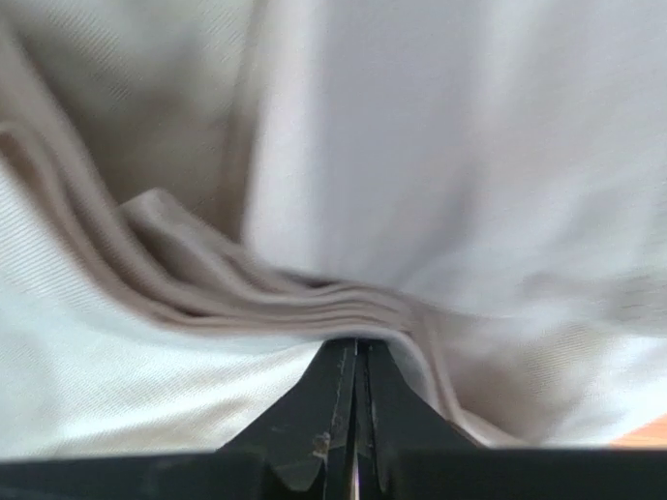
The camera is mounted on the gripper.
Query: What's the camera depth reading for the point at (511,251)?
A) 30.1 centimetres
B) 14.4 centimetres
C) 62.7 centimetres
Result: B
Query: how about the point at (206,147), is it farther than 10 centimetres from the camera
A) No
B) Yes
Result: B
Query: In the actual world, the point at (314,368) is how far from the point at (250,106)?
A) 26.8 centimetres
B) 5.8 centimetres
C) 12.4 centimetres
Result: B
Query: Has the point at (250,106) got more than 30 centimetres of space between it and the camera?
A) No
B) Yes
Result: A
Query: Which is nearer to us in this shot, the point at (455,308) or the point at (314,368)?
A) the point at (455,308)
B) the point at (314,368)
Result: B
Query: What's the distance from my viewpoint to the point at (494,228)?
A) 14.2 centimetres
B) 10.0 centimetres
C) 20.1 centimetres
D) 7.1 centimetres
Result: A
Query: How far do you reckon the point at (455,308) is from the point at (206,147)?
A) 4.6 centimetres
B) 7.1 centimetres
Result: B
